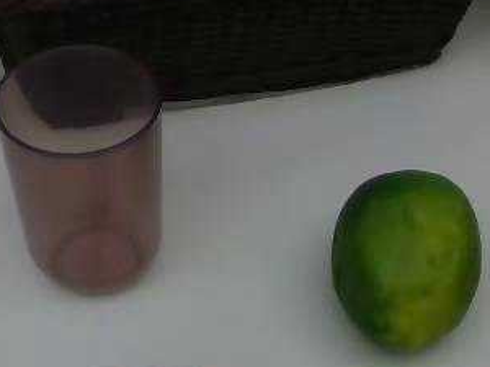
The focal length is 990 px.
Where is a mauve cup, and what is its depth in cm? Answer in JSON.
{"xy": [79, 108], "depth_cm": 43.4}
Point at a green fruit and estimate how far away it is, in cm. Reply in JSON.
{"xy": [405, 243], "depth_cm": 40.9}
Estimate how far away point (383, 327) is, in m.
0.418
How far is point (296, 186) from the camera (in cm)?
50.9
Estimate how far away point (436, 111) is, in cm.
54.0
